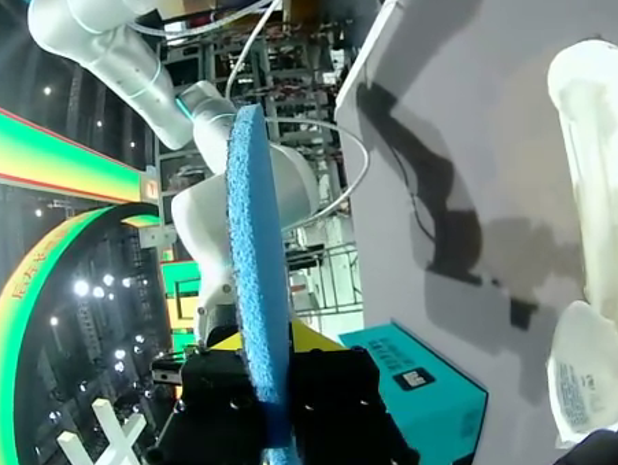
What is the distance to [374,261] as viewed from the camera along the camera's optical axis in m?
0.751

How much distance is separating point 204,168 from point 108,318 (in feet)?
16.362

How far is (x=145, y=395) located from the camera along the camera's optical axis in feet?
17.249

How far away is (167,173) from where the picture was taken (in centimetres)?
210.7

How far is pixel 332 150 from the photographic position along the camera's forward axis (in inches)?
99.55

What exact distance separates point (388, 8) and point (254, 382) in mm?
576

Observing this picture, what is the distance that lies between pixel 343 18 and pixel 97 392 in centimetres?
728.3

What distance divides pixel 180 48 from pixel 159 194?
1344 mm

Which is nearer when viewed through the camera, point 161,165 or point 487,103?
point 487,103

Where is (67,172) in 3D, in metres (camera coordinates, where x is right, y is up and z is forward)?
(-4.263, 1.008, 3.748)

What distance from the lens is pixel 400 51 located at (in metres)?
0.411

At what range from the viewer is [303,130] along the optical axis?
2406 millimetres

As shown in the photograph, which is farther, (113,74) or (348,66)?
(348,66)

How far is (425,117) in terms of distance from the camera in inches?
15.60

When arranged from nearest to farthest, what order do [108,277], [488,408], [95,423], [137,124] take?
[488,408] < [95,423] < [108,277] < [137,124]

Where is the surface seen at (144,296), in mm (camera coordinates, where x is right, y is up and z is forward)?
(-4038, -1656, 6254)

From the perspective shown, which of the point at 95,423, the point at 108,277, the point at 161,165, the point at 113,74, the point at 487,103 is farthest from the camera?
the point at 108,277

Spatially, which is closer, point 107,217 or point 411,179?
point 411,179

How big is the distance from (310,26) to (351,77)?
2324mm

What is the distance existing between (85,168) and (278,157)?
19.052 feet

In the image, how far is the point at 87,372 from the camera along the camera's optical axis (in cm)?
389.5

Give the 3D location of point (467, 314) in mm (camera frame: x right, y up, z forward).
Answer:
(227, -119, 358)

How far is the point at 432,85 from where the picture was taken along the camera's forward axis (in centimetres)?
35.5
